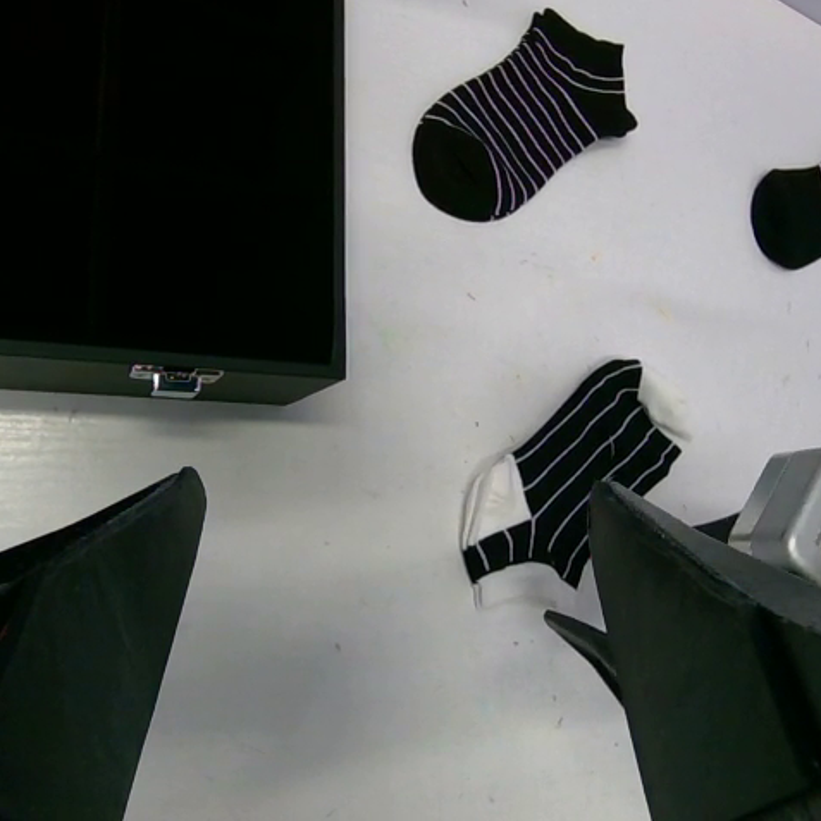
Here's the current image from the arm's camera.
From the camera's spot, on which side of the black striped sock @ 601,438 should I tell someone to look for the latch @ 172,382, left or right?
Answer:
left
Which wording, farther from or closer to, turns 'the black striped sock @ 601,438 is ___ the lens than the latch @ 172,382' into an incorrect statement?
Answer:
closer to
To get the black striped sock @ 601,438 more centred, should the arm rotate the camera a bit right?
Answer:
yes
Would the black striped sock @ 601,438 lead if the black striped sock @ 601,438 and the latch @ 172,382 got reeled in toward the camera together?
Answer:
no
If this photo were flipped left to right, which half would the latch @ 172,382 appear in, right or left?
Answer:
right
